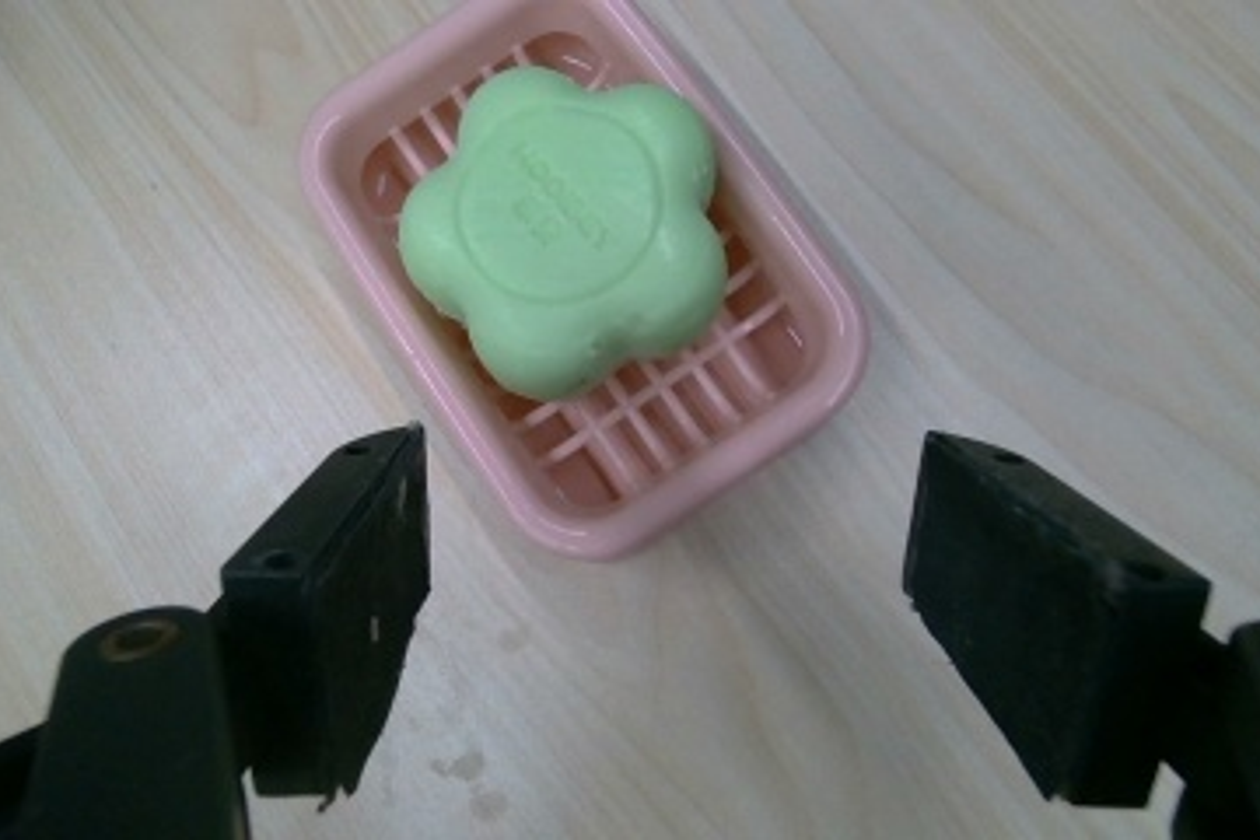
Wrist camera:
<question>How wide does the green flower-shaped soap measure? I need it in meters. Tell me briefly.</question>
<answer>Probably around 0.058 m.</answer>
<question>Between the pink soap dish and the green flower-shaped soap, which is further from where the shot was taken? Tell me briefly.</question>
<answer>That's the pink soap dish.</answer>
